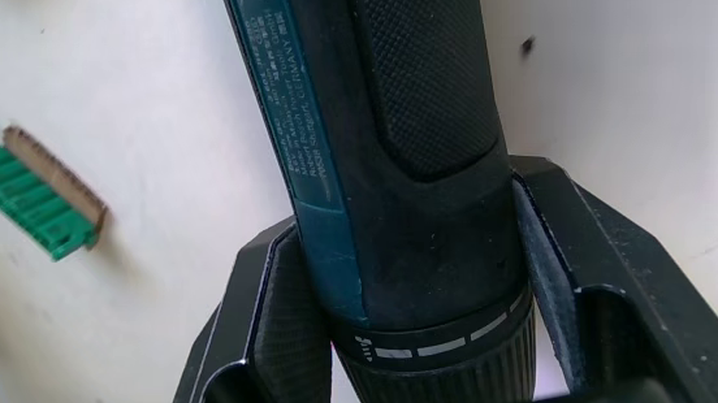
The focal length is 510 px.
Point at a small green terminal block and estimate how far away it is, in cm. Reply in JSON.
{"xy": [26, 199], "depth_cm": 15.6}
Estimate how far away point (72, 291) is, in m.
0.177
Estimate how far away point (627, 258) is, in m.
0.063
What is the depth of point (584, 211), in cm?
7.0
